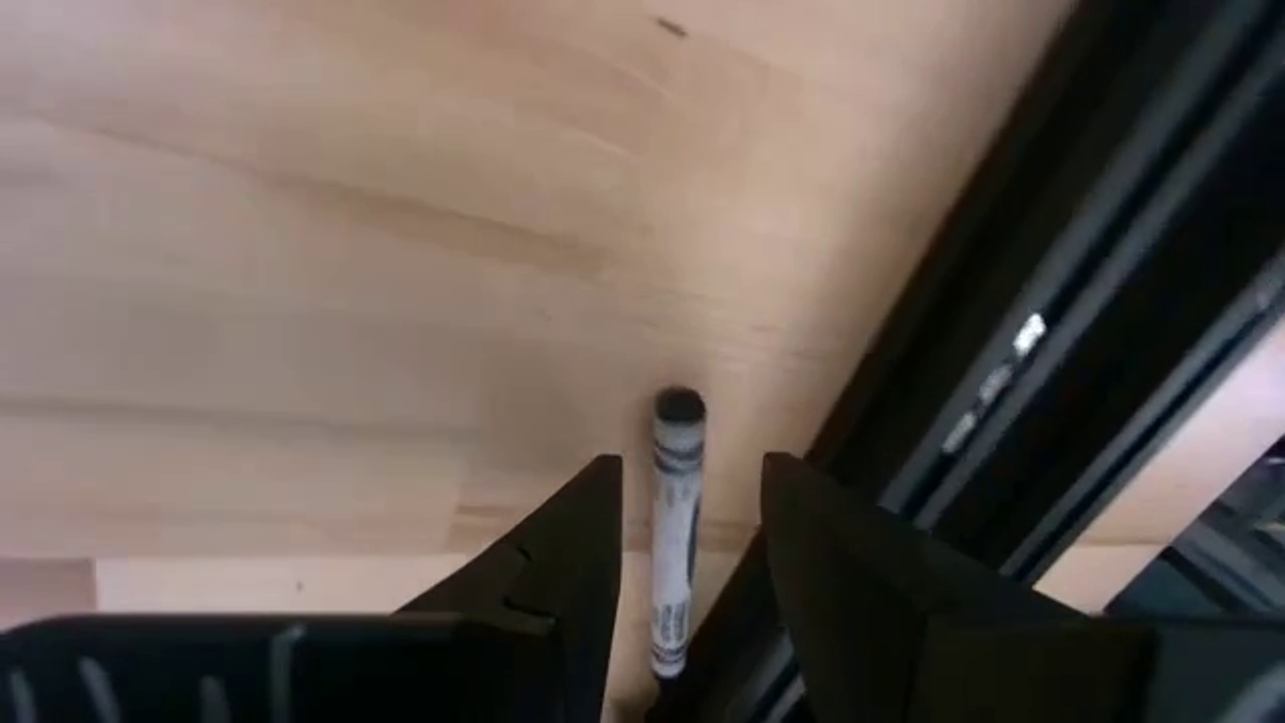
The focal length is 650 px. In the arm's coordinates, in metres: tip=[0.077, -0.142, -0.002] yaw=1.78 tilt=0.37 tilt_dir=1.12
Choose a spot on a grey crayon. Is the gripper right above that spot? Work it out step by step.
Grey crayon: pixel (675, 529)
Going straight down, the gripper lands at: (691, 458)
Gap right in the picture: about -0.002 m
Gap up in the picture: about -0.016 m
Picture right, in the arm's axes = (cos(yaw), sin(yaw)) = (cos(1.78), sin(1.78)) = (-0.208, 0.978)
Picture up, in the arm's axes = (-sin(yaw), cos(yaw)) = (-0.978, -0.208)
Move = gap right * picture right + gap up * picture up = -0.002 * (-0.208, 0.978) + (-0.016) * (-0.978, -0.208) = (0.016, 0.001) m
Target = tip + move = (0.077, -0.142) + (0.016, 0.001) = (0.093, -0.141) m
Distance to move = sqrt(0.016^2 + 0.001^2) = 0.016 m
Lined up (within 0.02 m)? 0.016 < 0.02, so yes
